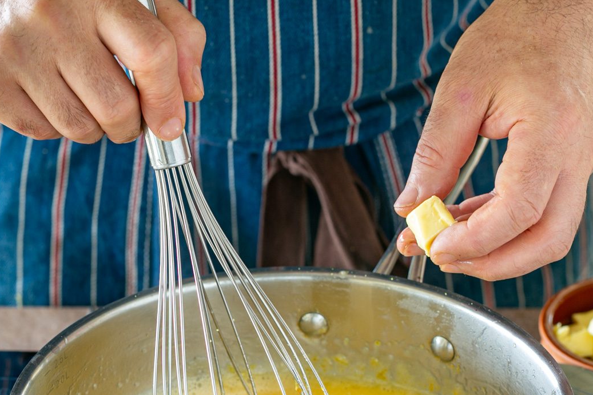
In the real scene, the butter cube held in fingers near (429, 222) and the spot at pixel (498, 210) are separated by 3.7 centimeters, point to point.
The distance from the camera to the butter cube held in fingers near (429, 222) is 76.0 centimeters.
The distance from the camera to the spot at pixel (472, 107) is 78.7 centimeters.
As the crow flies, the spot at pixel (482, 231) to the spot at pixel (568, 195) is 5.8 centimeters.
